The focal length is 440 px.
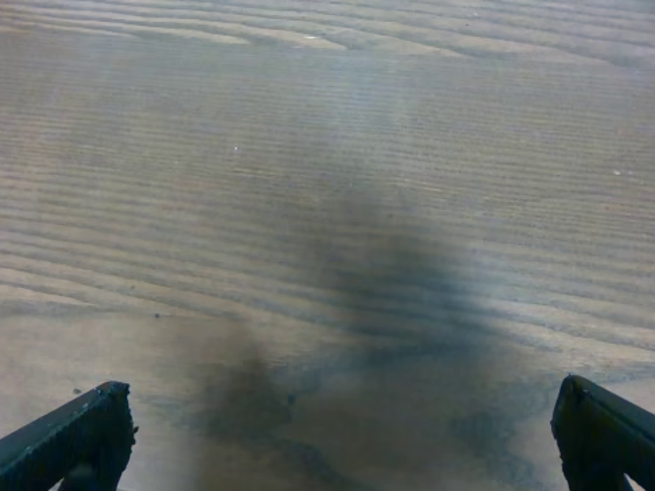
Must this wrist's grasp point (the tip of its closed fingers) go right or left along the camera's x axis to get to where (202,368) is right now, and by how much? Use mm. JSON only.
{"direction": "left", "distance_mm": 52}

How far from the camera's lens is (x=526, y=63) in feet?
0.865

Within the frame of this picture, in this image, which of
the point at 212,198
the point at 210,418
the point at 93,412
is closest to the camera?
the point at 93,412

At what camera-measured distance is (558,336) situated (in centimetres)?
18.4

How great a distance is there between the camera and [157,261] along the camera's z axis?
0.206 meters

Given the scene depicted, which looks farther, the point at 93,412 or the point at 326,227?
the point at 326,227

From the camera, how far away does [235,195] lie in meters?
0.223

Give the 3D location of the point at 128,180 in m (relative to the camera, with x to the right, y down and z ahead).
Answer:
(-0.102, -0.033, 0.229)

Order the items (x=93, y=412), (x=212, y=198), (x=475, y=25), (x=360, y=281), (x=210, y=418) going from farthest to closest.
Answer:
(x=475, y=25) > (x=212, y=198) > (x=360, y=281) > (x=210, y=418) > (x=93, y=412)

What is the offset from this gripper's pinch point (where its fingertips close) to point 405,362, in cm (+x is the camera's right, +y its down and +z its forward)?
(3.2, 1.4, 8.5)

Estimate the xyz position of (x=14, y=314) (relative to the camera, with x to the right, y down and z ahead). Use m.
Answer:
(-0.138, 0.031, 0.196)

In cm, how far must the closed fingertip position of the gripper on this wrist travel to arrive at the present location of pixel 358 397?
8.5

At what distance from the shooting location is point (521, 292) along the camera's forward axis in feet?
0.635

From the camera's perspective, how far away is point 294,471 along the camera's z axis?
0.163 m

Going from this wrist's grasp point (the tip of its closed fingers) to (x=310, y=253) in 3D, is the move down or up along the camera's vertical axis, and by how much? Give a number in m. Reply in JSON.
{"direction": "up", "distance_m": 0.030}

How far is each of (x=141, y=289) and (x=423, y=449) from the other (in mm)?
137

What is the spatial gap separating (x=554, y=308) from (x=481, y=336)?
3.6 centimetres

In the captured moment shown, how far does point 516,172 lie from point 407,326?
10.3 cm

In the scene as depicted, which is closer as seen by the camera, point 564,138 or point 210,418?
point 210,418

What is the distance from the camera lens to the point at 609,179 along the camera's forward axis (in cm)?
22.1

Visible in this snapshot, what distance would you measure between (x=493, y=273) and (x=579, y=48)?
17.2cm

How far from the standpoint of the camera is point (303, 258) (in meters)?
0.205

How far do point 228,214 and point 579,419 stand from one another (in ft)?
0.564

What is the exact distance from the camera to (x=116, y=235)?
214 mm

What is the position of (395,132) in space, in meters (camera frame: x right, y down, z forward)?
(0.037, -0.061, 0.239)

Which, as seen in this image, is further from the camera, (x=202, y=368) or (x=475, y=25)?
(x=475, y=25)

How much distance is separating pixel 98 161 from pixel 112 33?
0.108 metres
